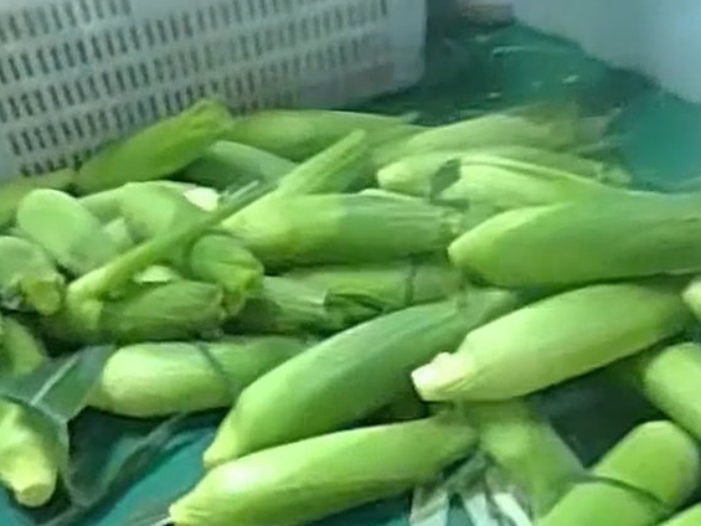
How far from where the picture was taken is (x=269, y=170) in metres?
0.980

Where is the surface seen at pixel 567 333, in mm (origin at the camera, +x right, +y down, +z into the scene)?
(148, 47, 668)

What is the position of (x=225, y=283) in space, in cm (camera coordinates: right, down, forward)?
(-9.7, 1.5, 75.8)

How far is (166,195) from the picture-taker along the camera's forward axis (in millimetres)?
894

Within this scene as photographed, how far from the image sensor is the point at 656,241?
65.8 centimetres

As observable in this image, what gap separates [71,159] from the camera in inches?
40.77

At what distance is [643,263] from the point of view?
2.210ft

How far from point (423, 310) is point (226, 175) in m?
0.331

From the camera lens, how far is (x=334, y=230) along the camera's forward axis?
80.4cm

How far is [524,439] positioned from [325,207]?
258 mm

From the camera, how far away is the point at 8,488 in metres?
0.731

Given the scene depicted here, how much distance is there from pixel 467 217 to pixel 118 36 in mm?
429

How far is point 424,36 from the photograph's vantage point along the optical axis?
128.5 centimetres

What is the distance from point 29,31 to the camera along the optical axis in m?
0.956

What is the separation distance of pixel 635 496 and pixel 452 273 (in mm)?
221

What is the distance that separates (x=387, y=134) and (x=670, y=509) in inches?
19.53

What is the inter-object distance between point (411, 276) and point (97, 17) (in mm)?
431

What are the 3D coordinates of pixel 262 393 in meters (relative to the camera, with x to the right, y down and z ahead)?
(-0.067, 0.098, 0.745)
